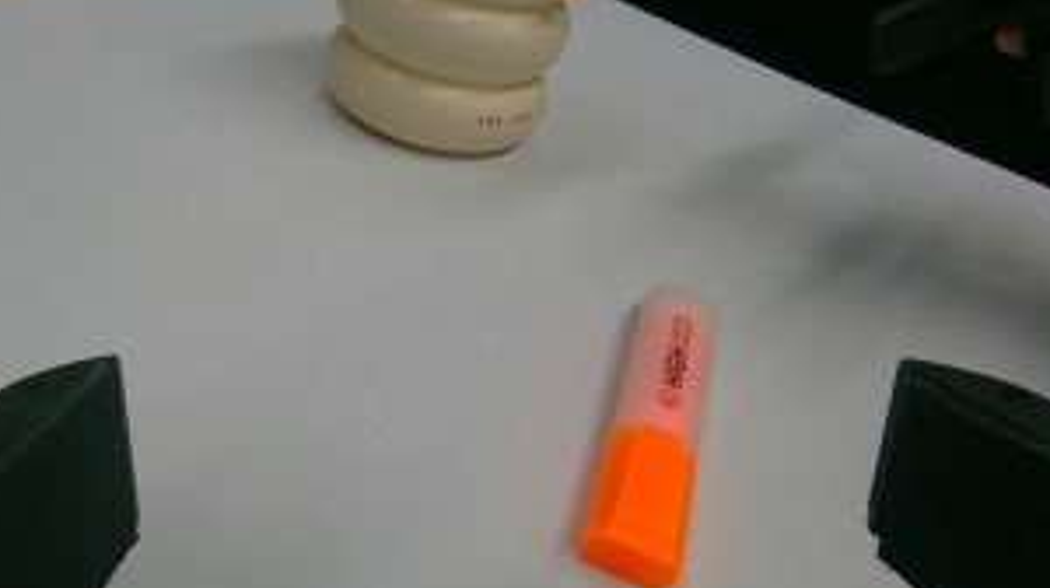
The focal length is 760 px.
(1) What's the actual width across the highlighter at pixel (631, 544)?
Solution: I'd say 2.4 centimetres.
